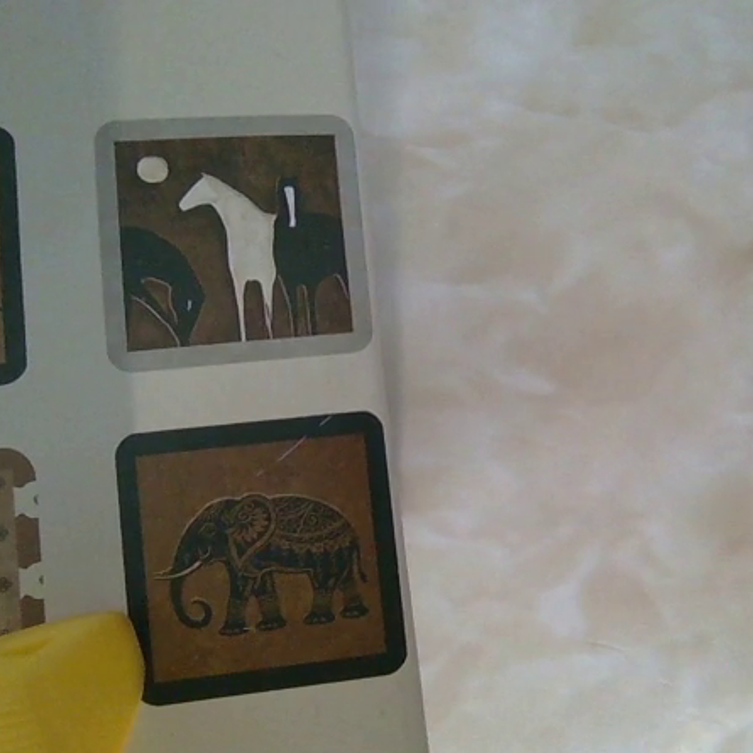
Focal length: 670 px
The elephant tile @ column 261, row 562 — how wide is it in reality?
40 mm.
